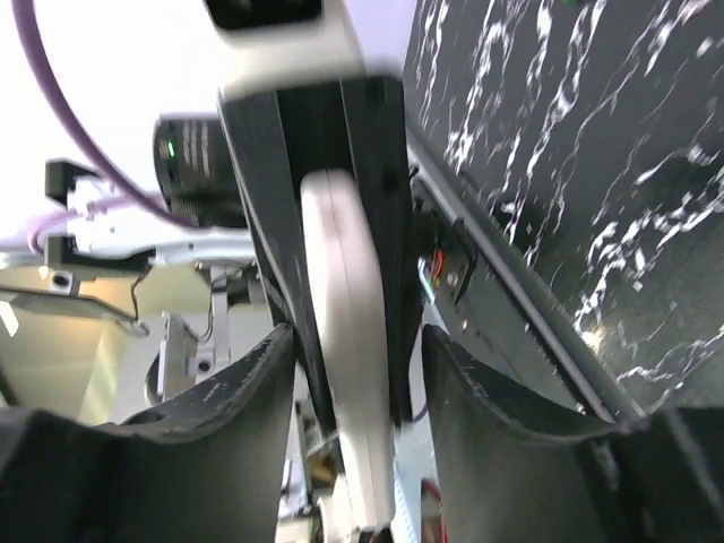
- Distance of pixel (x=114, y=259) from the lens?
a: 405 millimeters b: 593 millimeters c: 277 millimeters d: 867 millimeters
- a
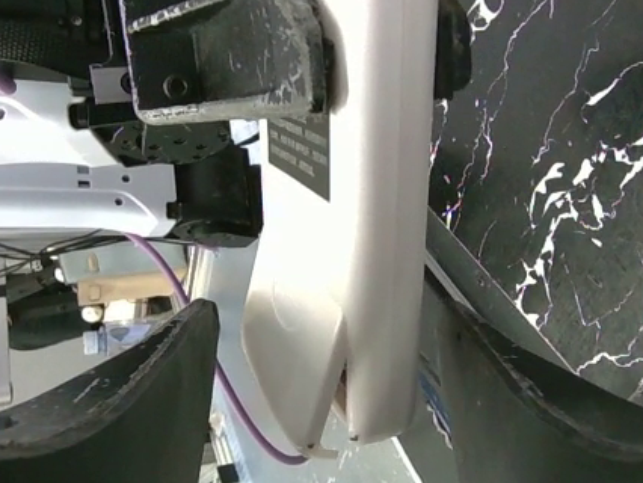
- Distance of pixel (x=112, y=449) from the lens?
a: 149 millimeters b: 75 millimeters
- b
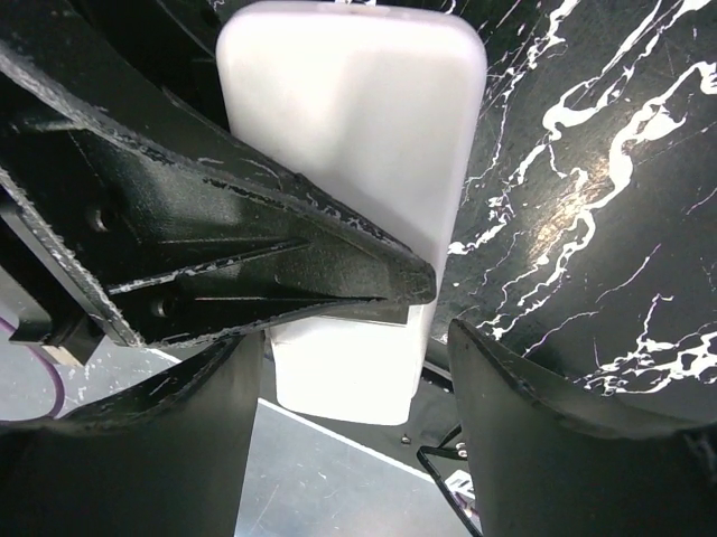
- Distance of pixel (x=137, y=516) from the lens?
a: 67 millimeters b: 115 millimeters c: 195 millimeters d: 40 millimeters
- a
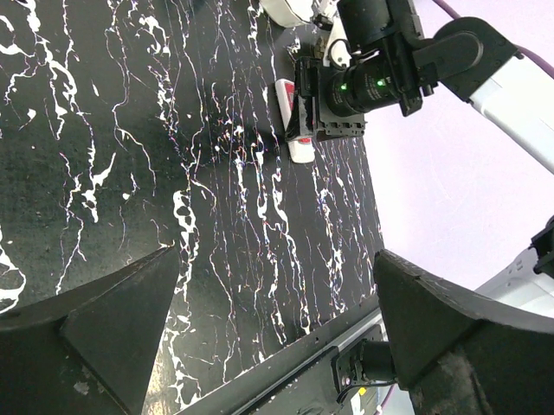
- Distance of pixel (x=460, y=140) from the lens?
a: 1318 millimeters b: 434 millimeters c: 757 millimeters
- c
